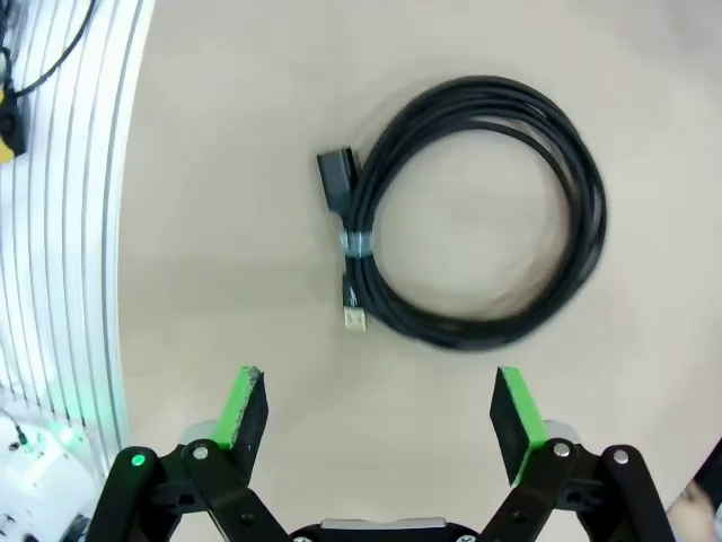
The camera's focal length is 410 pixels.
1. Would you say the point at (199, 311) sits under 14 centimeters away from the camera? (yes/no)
No.
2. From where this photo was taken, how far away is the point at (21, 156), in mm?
329 millimeters.
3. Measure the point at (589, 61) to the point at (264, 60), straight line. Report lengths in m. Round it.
0.18 meters.
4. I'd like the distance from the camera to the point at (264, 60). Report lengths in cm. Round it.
18 centimeters.
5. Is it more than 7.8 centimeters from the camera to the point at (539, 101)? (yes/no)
Yes.
